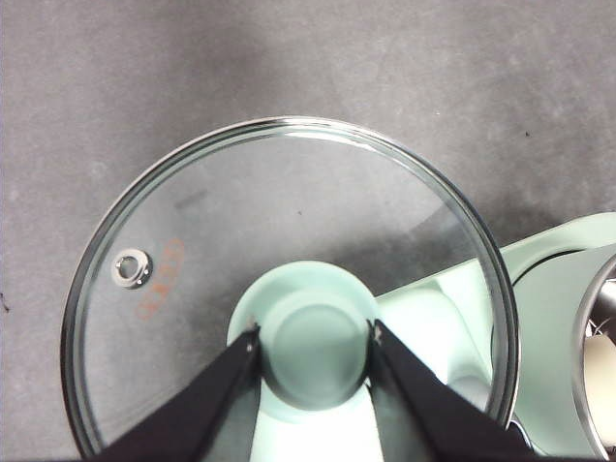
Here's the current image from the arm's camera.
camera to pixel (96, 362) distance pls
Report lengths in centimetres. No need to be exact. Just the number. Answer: 33
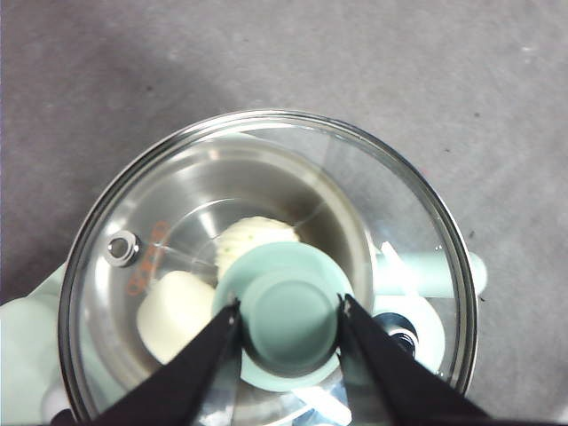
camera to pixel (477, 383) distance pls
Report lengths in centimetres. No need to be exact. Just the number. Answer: 37
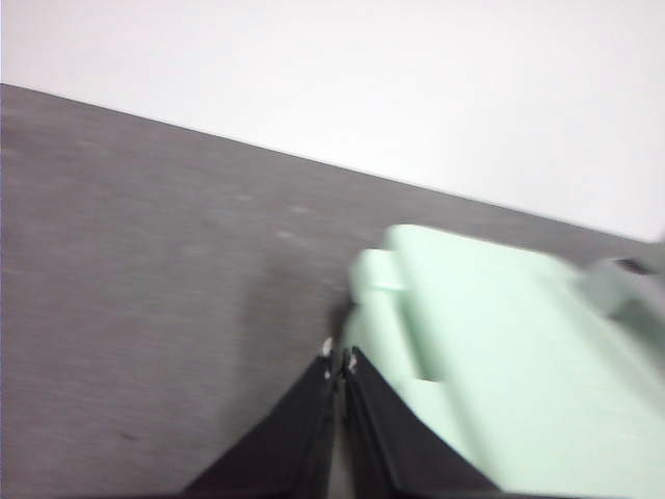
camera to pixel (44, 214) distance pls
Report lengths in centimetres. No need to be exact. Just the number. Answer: 39
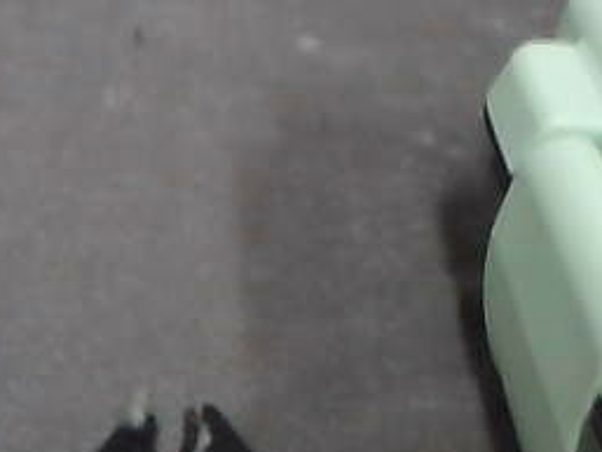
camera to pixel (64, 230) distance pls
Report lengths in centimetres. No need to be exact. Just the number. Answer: 33
